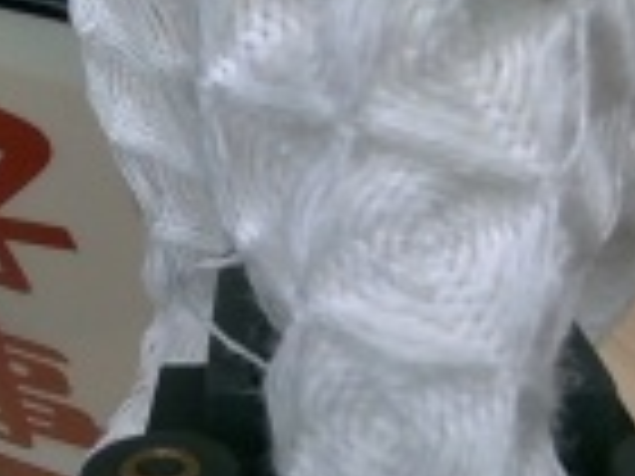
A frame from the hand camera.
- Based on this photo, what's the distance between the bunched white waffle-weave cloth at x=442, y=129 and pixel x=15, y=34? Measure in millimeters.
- The segment joining the bunched white waffle-weave cloth at x=442, y=129 and pixel x=15, y=34 has a length of 74 mm.
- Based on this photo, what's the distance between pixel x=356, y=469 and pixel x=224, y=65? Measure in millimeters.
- The segment joining pixel x=356, y=469 and pixel x=224, y=65 has a length of 28 mm.
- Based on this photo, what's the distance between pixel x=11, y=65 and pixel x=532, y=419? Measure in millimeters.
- The segment joining pixel x=11, y=65 and pixel x=532, y=419 has a length of 84 mm.
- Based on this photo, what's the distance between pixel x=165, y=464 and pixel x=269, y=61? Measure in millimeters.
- The segment joining pixel x=165, y=464 and pixel x=269, y=61 has a length of 32 mm.
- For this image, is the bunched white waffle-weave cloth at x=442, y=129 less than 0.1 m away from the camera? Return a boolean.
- true
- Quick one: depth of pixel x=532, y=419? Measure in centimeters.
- The camera sees pixel x=532, y=419 at a depth of 6.9 cm.
